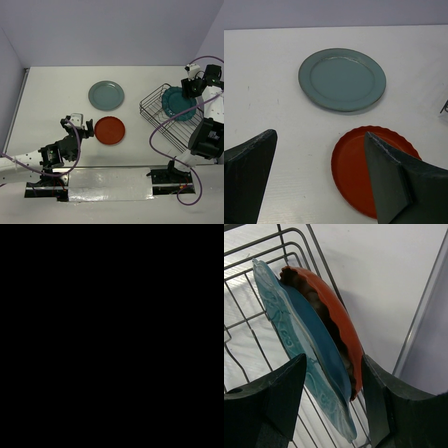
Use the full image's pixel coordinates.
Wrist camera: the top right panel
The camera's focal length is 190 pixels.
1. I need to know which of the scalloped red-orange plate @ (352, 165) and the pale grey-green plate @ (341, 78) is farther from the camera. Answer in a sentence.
Ranking the scalloped red-orange plate @ (352, 165) and the pale grey-green plate @ (341, 78) by depth, the farther comes out as the pale grey-green plate.
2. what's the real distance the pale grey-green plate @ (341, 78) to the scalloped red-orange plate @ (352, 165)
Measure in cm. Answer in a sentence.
Measured point to point, the pale grey-green plate @ (341, 78) and the scalloped red-orange plate @ (352, 165) are 22.7cm apart.
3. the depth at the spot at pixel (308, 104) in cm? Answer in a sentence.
In this image, the depth of the spot at pixel (308, 104) is roughly 43.2cm.
